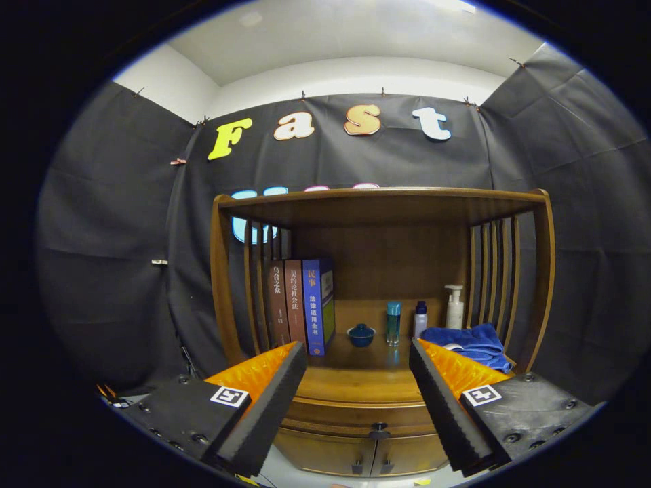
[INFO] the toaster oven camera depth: not in view
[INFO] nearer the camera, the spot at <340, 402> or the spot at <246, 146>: the spot at <340, 402>
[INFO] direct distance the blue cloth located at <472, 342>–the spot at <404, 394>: 18 centimeters
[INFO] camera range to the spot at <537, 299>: 24 centimeters
